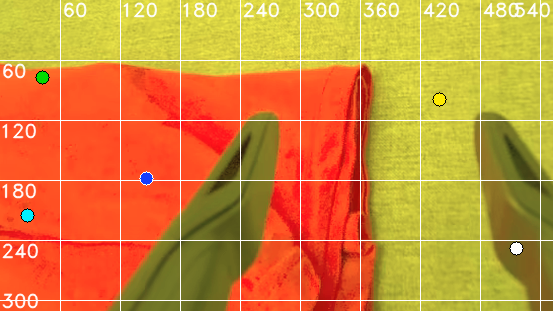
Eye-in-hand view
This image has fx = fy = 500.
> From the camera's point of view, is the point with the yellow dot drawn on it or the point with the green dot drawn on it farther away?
point with the green dot drawn on it
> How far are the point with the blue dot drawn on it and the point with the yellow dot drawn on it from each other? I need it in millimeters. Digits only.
126
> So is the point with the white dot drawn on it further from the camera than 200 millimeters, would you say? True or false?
false
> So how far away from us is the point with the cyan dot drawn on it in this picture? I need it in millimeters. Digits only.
246
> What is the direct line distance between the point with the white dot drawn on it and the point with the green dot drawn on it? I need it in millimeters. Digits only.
249
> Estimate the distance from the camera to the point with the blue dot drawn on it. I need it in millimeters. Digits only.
223
